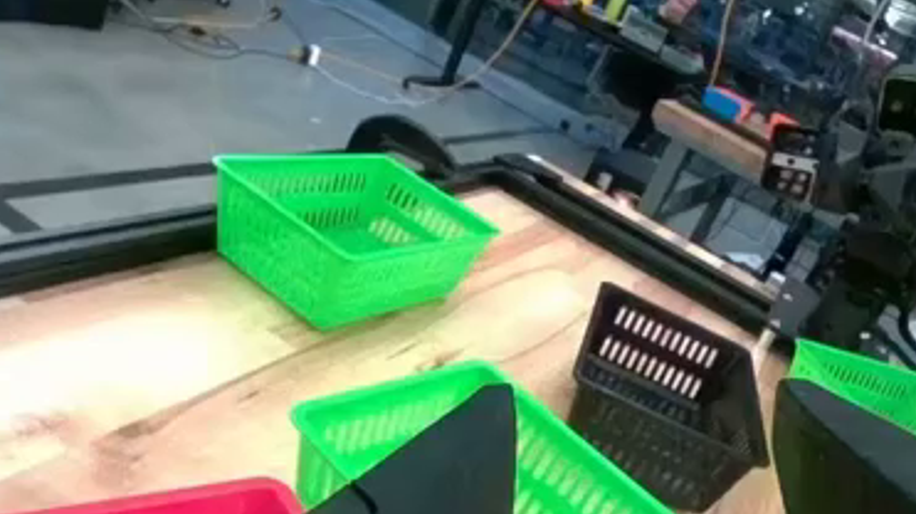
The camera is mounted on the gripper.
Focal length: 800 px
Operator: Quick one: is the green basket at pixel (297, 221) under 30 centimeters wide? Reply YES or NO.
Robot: YES
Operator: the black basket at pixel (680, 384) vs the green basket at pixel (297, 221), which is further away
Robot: the black basket
